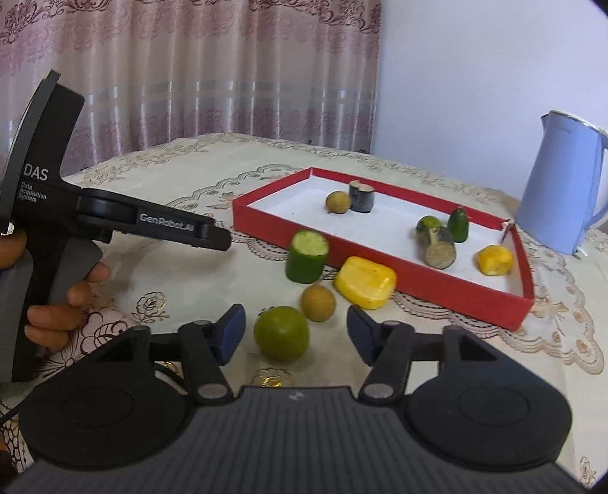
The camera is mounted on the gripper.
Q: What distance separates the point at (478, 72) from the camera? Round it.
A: 33 in
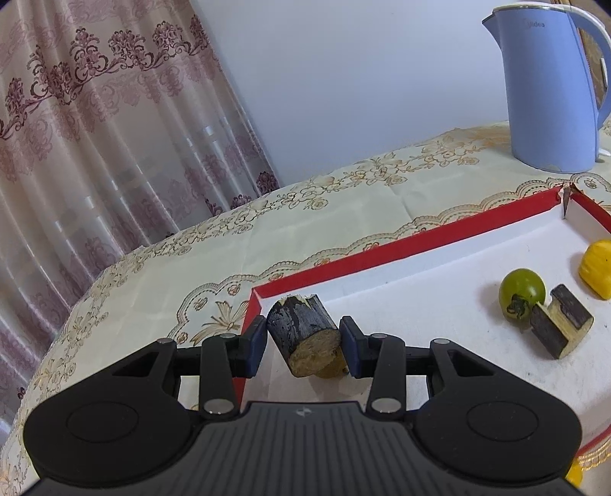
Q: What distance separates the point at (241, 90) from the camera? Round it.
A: 41 in
